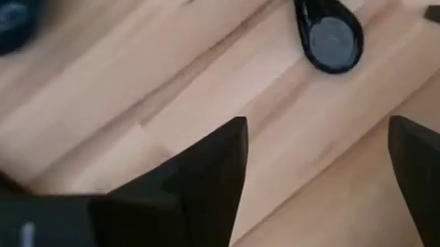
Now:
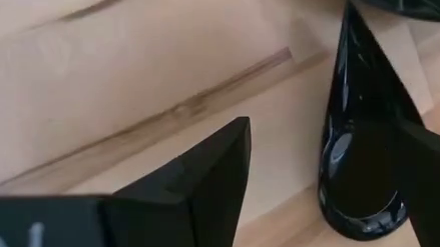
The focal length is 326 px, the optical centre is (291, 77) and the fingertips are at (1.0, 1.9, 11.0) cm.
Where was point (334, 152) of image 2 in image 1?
[311, 34]
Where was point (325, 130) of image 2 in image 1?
[299, 28]
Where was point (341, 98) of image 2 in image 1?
[303, 11]
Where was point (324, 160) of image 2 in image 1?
[304, 41]
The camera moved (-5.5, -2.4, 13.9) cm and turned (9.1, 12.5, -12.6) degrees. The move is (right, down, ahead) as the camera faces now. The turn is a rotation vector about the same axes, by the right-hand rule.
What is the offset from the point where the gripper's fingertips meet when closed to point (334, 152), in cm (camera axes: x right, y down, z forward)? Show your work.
In image 1: (311, 34)
Lens distortion: small
Without the rotation = (311, 34) rotated by (-9.1, -12.5, 12.6) degrees = (243, 83)
Parallax in x = 243 − 334 = -91 px
Pixels from centre = 243 − 291 = -48 px
Depth = (focal length × move right − pixels from centre × move ahead) ÷ parallax = (326 × (-5.5) − (-48) × 13.9) ÷ (-91) = (-1793 − (-667.2)) ÷ (-91) = -1125.8 ÷ (-91) = 12.4 cm
Right of the camera = (x − centre x) × depth ÷ focal length = (334 − 291) × 12.4 ÷ 326 = 1.6 cm
Down from the camera = (y − centre y) × depth ÷ focal length = (152 − 77) × 12.4 ÷ 326 = 2.9 cm
Offset = (right, down, depth) − fingertips = (1.6, 2.9, 12.4) − (1.0, 1.9, 11.0) = (0.6, 1.0, 1.4) cm
Would closing now pinch that exact spot? maybe
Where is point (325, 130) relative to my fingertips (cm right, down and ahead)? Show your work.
In image 1: (299, 28)
Lens distortion: small
Without the rotation = (299, 28) rotated by (-9.1, -12.5, 12.6) degrees = (233, 75)
Parallax in x = 233 − 325 = -92 px
Pixels from centre = 233 − 291 = -58 px
Depth = (focal length × move right − pixels from centre × move ahead) ÷ parallax = (326 × (-5.5) − (-58) × 13.9) ÷ (-92) = (-1793 − (-806.2)) ÷ (-92) = -986.8 ÷ (-92) = 10.7 cm
Right of the camera = (x − centre x) × depth ÷ focal length = (325 − 291) × 10.7 ÷ 326 = 1.1 cm
Down from the camera = (y − centre y) × depth ÷ focal length = (130 − 77) × 10.7 ÷ 326 = 1.7 cm
Offset = (right, down, depth) − fingertips = (1.1, 1.7, 10.7) − (1.0, 1.9, 11.0) = (0.1, -0.2, -0.3) cm
Would closing now pinch that exact spot? yes
